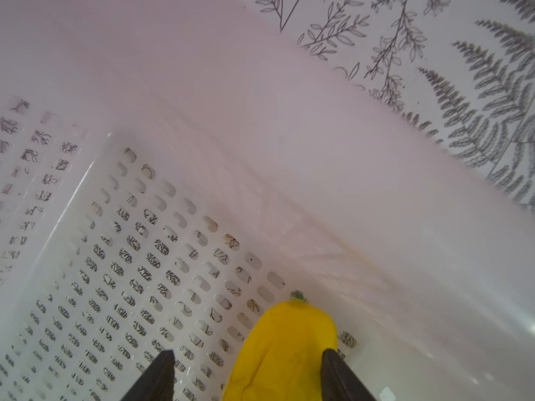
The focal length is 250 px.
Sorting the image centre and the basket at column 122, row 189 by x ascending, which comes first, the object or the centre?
the object

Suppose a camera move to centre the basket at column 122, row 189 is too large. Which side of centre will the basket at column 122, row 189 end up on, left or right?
right

